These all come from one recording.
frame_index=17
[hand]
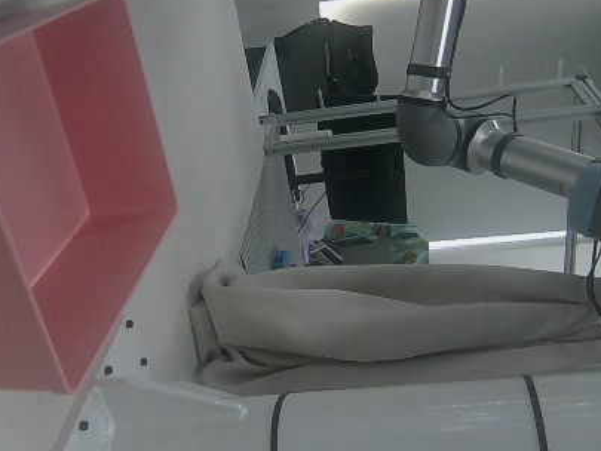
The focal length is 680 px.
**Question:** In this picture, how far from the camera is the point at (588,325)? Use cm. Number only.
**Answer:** 109.0

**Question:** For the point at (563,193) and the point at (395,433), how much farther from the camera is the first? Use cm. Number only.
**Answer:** 57.0

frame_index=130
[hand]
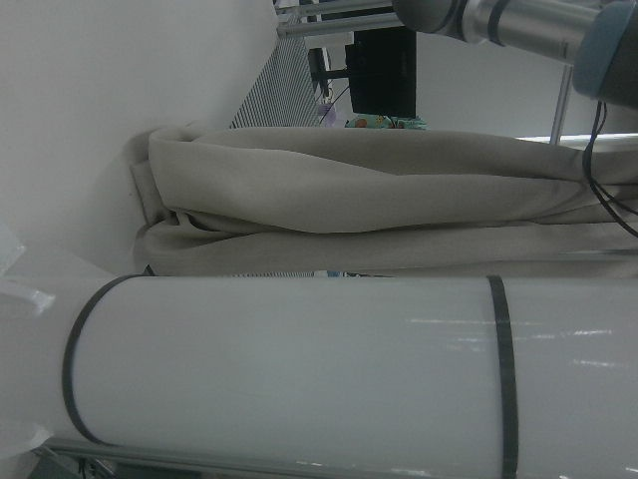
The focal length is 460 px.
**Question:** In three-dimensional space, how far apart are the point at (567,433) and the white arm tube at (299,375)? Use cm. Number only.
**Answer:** 14.2

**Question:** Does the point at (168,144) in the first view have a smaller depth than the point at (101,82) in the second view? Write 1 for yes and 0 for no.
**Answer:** 0

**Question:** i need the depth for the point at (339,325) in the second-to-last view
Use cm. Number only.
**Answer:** 105.7

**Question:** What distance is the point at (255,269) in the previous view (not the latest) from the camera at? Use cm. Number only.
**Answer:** 163.1

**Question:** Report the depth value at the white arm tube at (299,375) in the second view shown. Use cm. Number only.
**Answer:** 26.4

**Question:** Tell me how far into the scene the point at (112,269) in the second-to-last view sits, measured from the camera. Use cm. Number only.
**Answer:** 64.5

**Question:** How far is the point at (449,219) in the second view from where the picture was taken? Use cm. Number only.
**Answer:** 63.7

